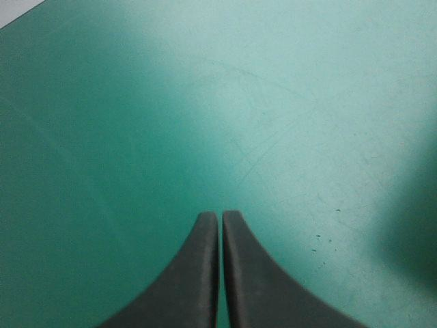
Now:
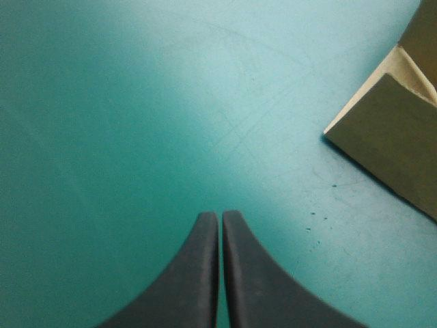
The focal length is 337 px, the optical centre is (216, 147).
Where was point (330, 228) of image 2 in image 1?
[335, 250]
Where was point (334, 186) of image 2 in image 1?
[338, 210]
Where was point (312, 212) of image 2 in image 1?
[317, 235]
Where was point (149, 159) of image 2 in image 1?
[169, 183]
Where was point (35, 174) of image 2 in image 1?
[68, 195]
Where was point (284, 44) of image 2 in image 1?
[291, 83]
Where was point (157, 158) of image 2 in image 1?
[176, 182]
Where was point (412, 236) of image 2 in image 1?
[412, 259]
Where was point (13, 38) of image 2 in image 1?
[55, 76]
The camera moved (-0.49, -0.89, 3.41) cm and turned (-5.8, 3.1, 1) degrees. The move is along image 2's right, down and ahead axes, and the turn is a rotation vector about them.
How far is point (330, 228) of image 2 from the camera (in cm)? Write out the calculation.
Same point in image 1: (335, 250)
Lens distortion: small
Corrected for the turn = (335, 250) rotated by (5.8, -3.1, -1) degrees = (314, 210)
Shift in y = 210 - 228 = -18 px
Pixels from centre = 210 - 147 = 63 px
Depth = (focal length * move down - pixels from centre * move ahead) / shift = (337 * (-0.89) - 63 * 3.41) / (-18) = (-299.93 - 214.83) / (-18) = -514.76 / (-18) = 28.6 cm
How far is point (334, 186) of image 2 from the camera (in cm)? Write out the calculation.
Same point in image 1: (338, 210)
Lens distortion: small
Corrected for the turn = (338, 210) rotated by (5.8, -3.1, -1) degrees = (317, 173)
Shift in x = 317 - 334 = -17 px
Pixels from centre = 317 - 216 = 101 px
Depth = (focal length * move right - pixels from centre * move ahead) / shift = (337 * (-0.49) - 101 * 3.41) / (-17) = (-165.13 - 344.41) / (-17) = -509.54 / (-17) = 30.0 cm
